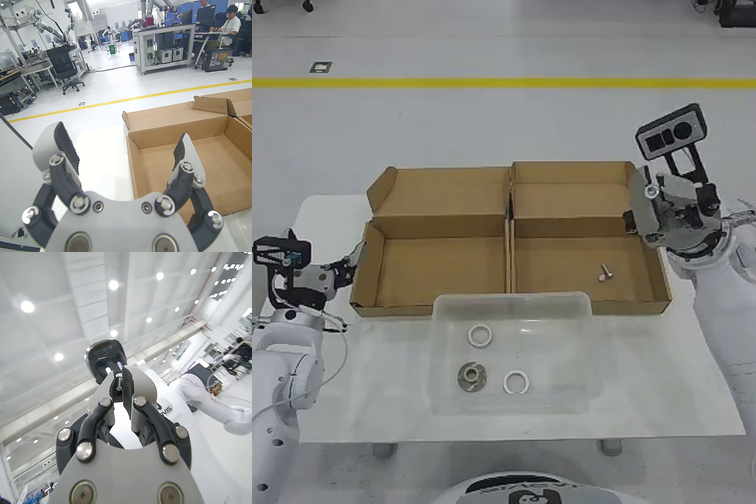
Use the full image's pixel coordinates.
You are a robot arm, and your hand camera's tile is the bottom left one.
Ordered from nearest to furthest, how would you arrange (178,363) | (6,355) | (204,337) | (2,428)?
1. (6,355)
2. (2,428)
3. (204,337)
4. (178,363)

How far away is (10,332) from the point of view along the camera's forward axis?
7.554ft

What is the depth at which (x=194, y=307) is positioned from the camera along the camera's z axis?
5.17m

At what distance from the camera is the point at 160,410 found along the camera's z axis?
32.2 cm

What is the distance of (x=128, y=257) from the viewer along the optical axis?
236.3cm

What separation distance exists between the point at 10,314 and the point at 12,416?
3540 mm

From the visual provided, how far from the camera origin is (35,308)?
2.27 meters

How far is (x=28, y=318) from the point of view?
2.33m

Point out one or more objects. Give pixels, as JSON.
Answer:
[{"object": "small silver screw", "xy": [118, 385]}]

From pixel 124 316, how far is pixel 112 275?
109.0 centimetres

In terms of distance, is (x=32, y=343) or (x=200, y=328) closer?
(x=32, y=343)

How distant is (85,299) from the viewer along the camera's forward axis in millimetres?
2707

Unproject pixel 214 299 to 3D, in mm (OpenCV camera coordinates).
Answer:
(4029, -3578, 4671)

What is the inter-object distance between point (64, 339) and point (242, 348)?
15.225ft

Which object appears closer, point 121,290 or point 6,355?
point 6,355

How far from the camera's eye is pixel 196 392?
1.451ft

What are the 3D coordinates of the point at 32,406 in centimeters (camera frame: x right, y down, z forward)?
(-338.2, 104.0, 414.1)

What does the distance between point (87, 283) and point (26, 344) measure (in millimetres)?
1985
